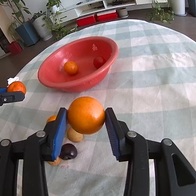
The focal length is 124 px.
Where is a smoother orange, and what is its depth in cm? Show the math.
Position in the image: (86, 115)
Opposite edges: (67, 115), (105, 115)
Apparent span = 105 − 67 = 38 px
Physical span ≈ 3.5 cm
Distance from the camera = focal length × physical span / apparent span = 124 × 3.5 / 38 = 11.4 cm
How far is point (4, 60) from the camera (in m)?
2.73
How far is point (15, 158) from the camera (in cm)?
6.2
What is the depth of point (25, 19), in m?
2.31
